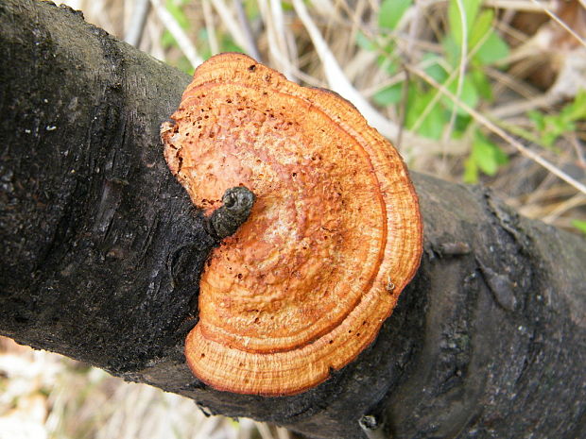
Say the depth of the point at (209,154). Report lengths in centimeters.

16.6

